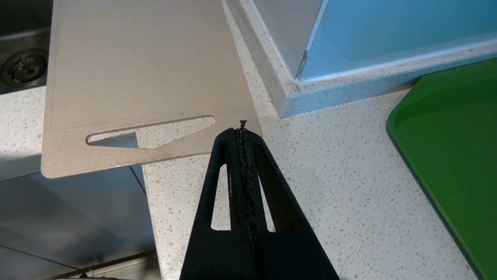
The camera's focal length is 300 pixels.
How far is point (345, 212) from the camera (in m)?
0.312
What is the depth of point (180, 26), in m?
0.425
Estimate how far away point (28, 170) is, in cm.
35.9
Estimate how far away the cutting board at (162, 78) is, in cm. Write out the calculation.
Physical size ≈ 25.5 cm
Edge pixels: (47, 78), (244, 78)
Apparent size = 244 − 47 = 197 px
Depth = focal length × physical size / apparent size = 300 × 25.5 / 197 = 38.8 cm
